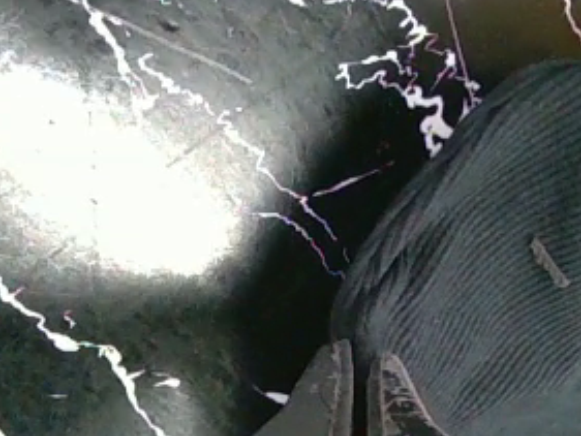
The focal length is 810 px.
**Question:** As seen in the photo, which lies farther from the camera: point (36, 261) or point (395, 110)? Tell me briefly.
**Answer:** Point (395, 110) is further away.

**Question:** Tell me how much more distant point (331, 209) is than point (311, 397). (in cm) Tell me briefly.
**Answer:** 5.9cm behind.

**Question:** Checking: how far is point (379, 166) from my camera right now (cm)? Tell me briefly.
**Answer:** 18.0cm or so.

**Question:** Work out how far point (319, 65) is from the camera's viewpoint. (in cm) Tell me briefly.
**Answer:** Looks like 17.0cm.

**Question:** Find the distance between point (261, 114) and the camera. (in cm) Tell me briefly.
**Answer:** Approximately 16.4cm.

